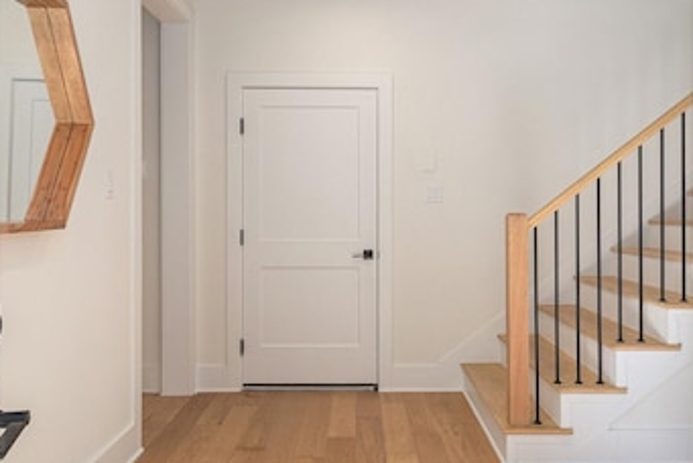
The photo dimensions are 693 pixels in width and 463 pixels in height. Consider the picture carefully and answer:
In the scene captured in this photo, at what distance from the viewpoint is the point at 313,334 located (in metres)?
4.20

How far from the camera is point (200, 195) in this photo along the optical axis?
4.14 m

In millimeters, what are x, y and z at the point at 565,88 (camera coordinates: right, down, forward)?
(1390, -909, 4098)

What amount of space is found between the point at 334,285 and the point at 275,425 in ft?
3.28

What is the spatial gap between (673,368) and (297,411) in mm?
1965

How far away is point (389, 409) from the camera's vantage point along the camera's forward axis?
3.78 m

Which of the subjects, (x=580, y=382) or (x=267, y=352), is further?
(x=267, y=352)

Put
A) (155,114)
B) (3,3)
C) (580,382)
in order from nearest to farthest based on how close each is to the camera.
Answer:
(3,3), (580,382), (155,114)

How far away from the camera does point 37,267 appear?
212cm

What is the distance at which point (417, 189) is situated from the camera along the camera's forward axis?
13.5 ft

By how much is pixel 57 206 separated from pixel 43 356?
1.60 feet

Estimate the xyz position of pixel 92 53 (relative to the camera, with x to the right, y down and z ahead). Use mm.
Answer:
(-970, -682, 2514)

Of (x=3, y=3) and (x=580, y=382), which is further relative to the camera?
(x=580, y=382)

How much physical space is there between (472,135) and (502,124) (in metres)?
0.20

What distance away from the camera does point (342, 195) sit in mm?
4148

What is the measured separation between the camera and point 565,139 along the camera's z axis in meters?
4.11

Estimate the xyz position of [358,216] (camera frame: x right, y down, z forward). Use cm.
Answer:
(8, -10, 415)

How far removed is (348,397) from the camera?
13.2ft

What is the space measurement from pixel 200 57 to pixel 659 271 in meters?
2.95

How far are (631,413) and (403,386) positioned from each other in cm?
155

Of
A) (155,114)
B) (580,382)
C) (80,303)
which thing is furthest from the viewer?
(155,114)

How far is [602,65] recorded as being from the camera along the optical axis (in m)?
4.10

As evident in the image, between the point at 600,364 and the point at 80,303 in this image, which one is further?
the point at 600,364
